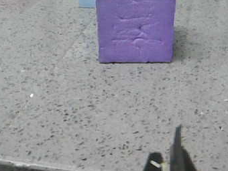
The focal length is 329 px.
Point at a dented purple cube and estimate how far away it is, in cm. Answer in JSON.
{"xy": [137, 15], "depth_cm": 24.4}
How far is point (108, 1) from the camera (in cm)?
23.6
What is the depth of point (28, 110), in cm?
21.3
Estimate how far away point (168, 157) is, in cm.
10.6
